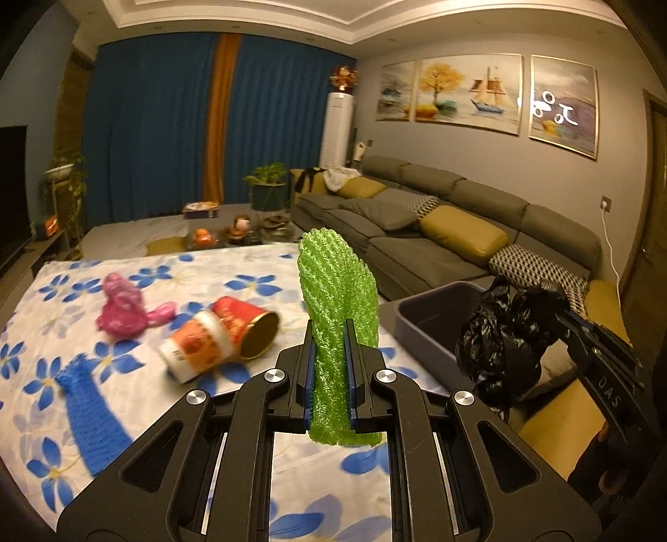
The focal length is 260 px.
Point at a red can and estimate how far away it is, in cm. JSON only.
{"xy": [253, 326], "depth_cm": 28.5}
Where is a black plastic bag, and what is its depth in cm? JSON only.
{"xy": [501, 345], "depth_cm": 13.7}
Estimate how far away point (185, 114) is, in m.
2.21
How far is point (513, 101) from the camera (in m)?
1.28
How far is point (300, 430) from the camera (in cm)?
6.4
